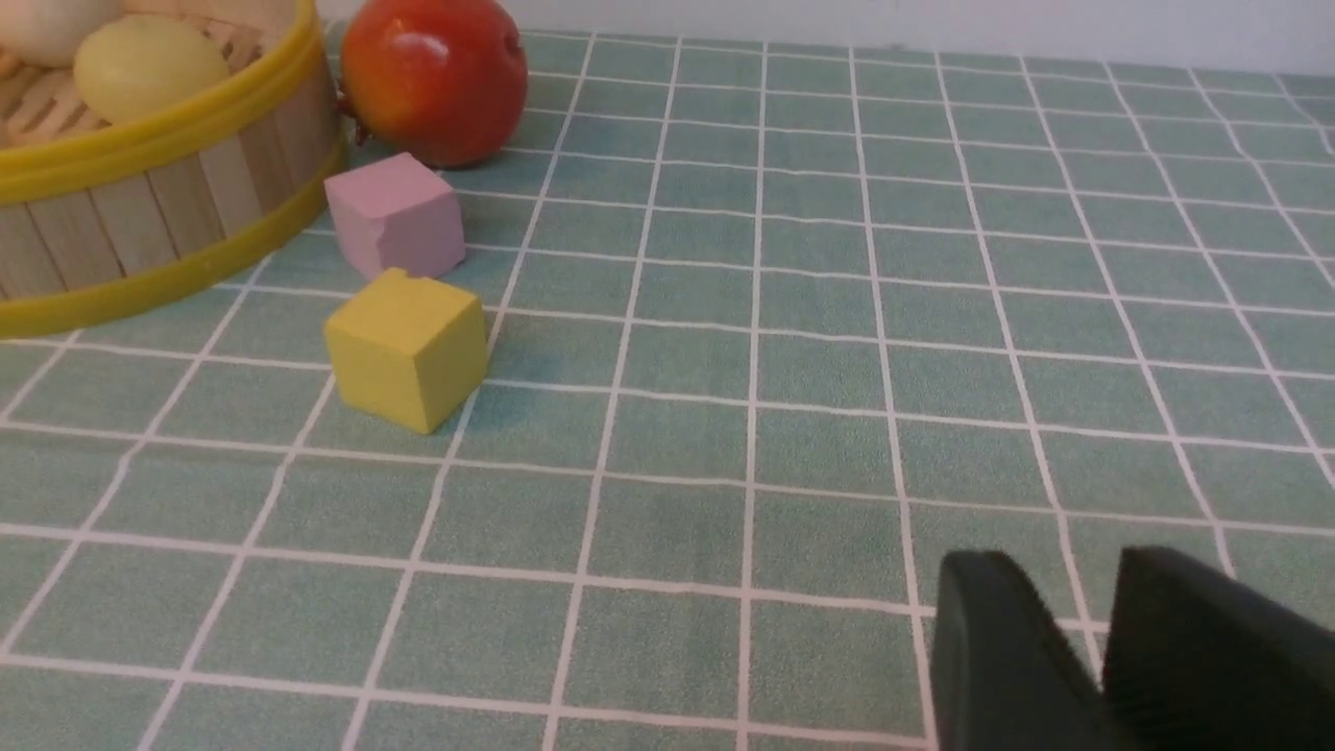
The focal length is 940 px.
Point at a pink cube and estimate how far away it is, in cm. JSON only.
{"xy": [391, 199], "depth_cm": 34.7}
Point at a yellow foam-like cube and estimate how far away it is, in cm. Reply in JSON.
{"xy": [405, 332], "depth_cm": 29.3}
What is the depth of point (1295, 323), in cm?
37.5
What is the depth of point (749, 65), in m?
0.52
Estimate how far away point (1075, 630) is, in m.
0.27
